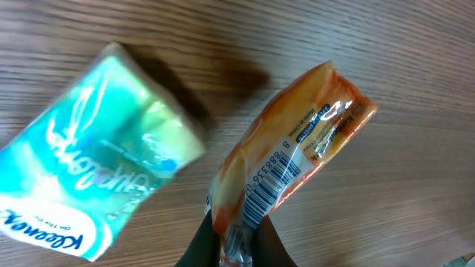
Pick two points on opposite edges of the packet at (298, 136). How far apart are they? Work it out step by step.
True size ≈ 6.2 cm
Edges: (219, 235), (345, 79)
Size in pixels = √((345 - 219)² + (235 - 79)²) = 201 px
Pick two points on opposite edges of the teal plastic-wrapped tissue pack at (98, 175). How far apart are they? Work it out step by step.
True size ≈ 4.7 cm
Edges: (38, 116), (134, 210)
Size in pixels = √((134 - 38)² + (210 - 116)²) = 134 px
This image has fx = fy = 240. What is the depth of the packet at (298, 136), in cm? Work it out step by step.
Depth = focal length · true size / size in pixels = 240 · 6.2 / 201 = 7.4 cm
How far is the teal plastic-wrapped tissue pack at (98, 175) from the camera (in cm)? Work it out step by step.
Depth = focal length · true size / size in pixels = 240 · 4.7 / 134 = 8.4 cm
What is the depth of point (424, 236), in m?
0.395
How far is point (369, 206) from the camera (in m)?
0.252
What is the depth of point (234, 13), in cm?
10.2
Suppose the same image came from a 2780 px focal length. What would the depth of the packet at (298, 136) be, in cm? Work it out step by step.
Depth = focal length · true size / size in pixels = 2780 · 6.2 / 201 = 85.8 cm
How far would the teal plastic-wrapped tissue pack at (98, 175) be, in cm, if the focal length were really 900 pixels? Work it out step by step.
Depth = focal length · true size / size in pixels = 900 · 4.7 / 134 = 31.6 cm
